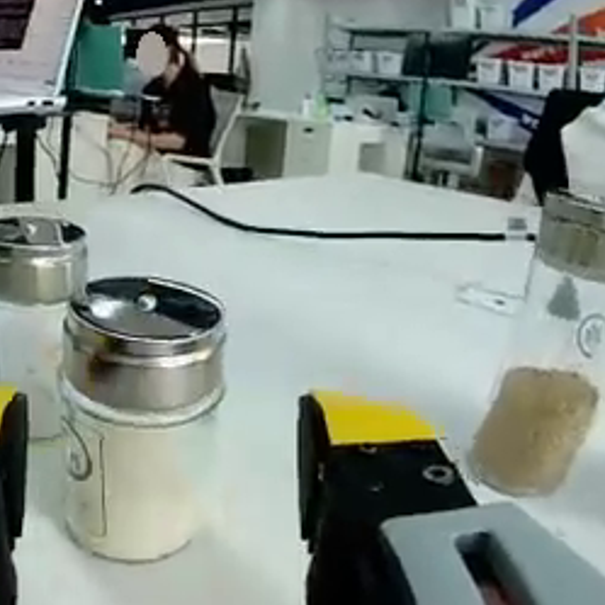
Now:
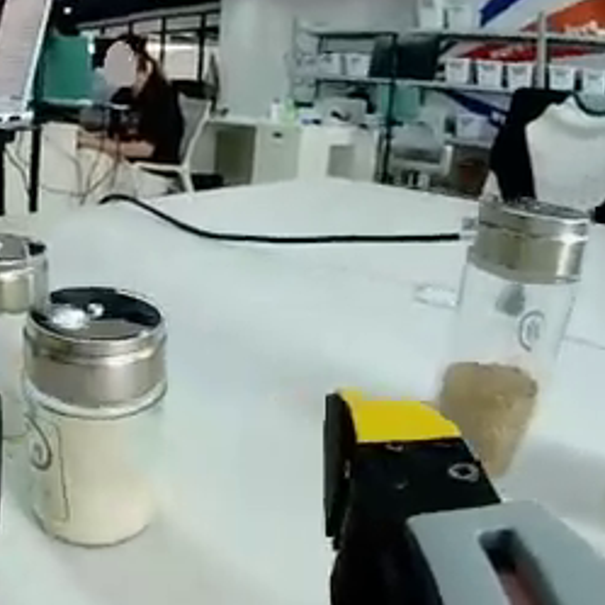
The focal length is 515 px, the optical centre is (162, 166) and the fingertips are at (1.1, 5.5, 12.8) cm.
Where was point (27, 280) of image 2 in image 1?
[65, 268]
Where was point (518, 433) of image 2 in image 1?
[577, 443]
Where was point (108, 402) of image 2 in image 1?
[158, 408]
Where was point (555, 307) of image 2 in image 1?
out of view
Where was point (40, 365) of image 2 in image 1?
[81, 364]
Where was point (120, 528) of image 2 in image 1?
[162, 543]
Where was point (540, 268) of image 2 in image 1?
out of view
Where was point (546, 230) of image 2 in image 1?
out of view
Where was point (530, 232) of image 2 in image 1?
[602, 227]
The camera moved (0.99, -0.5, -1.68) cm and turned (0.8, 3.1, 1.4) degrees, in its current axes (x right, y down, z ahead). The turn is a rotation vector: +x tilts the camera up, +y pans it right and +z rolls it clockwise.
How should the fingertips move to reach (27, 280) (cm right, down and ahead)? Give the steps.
In image 1: (65, 268)
Lens distortion: too large to triangulate
Estimated depth: about 19.7 cm
Right of the camera: about -5.4 cm
Down from the camera: about 4.5 cm
From the fingertips = (right, down, depth) - fingertips = (-5.4, 4.5, 19.7) - (1.1, 5.5, 12.8) = (-6.5, -1.0, 6.9) cm
Between the fingers? no
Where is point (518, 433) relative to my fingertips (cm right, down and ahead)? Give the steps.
In image 1: (577, 443)
Lens distortion: too large to triangulate
Estimated depth: about 15.7 cm
Right of the camera: about 15.1 cm
Down from the camera: about 11.4 cm
From the fingertips = (right, down, depth) - fingertips = (15.1, 11.4, 15.7) - (1.1, 5.5, 12.8) = (14.0, 5.9, 2.9) cm
Between the fingers? no
